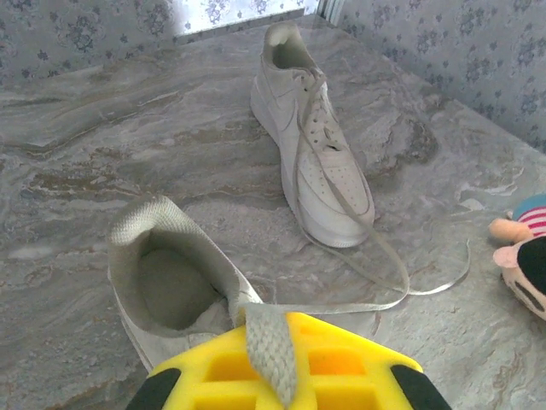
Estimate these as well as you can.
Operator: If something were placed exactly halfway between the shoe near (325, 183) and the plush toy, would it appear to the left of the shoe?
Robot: no
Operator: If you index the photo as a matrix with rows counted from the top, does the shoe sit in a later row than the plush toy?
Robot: no
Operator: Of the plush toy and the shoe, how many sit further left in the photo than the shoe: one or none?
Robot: none
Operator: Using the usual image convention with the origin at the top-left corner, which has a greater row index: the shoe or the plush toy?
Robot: the plush toy
